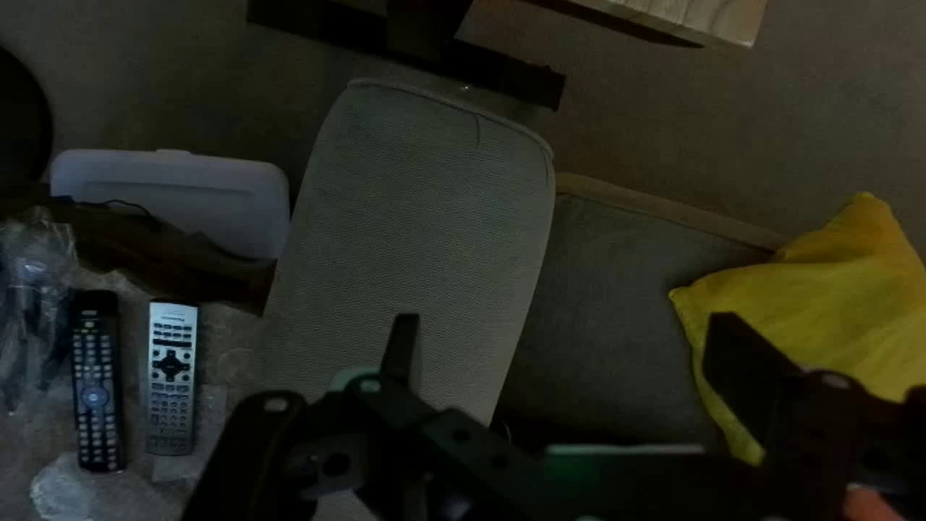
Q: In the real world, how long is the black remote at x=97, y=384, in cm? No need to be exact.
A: Approximately 21 cm.
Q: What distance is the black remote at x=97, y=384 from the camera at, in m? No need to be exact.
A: Approximately 0.59 m.
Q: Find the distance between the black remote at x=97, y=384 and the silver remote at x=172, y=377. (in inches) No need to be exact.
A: Approximately 3 in.
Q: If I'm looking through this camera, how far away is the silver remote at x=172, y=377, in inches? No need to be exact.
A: Approximately 24 in.
